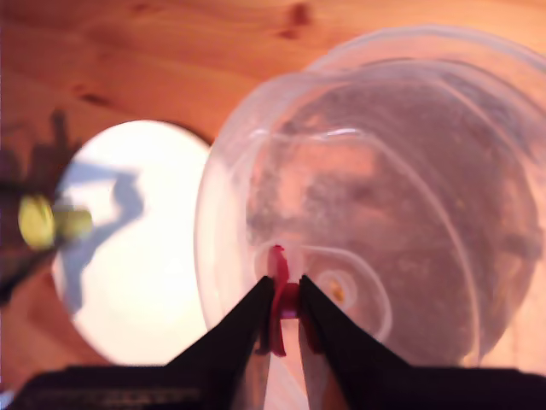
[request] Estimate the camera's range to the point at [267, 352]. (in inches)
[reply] The point at [267, 352] sits about 4.4in away.
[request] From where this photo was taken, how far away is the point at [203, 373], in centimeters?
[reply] About 5.7cm.
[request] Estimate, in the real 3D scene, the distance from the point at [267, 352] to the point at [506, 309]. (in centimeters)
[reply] I get 18.8cm.
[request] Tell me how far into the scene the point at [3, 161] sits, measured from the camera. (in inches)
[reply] I'd say 16.0in.
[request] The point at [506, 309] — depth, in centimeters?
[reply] Looks like 23.5cm.
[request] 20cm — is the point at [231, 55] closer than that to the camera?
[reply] nope
